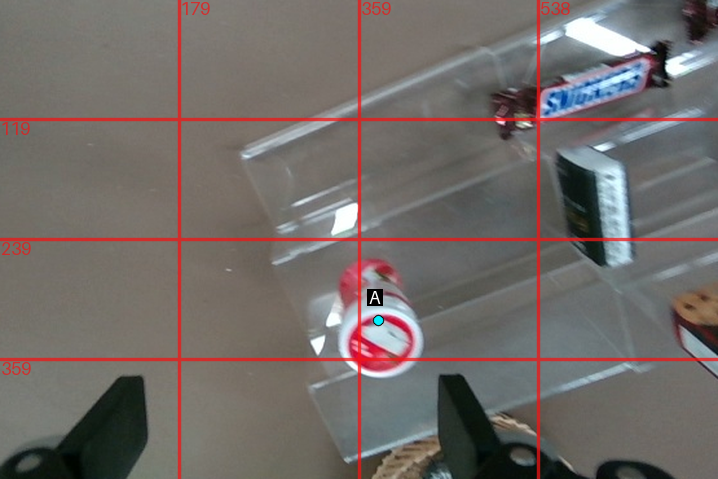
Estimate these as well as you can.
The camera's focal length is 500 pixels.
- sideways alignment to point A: right by 1.7 inches
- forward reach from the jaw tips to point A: 6.5 inches
